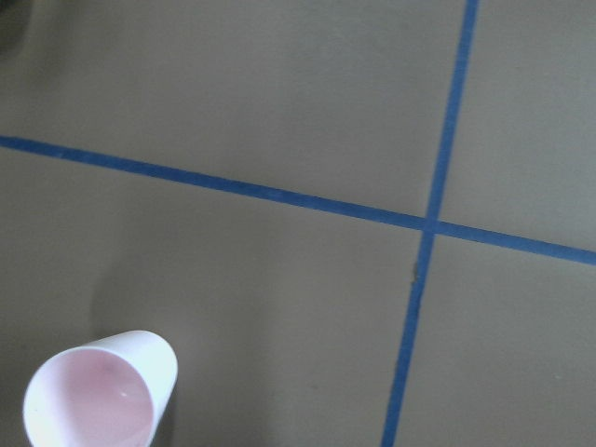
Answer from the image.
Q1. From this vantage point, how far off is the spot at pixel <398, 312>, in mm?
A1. 329

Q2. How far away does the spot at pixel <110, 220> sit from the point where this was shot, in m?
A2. 0.329

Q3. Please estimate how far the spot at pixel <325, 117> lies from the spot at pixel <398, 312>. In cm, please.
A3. 15.8

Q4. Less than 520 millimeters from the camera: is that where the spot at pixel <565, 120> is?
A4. Yes

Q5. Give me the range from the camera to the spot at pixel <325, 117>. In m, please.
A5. 0.328

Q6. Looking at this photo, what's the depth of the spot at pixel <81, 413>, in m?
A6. 0.278

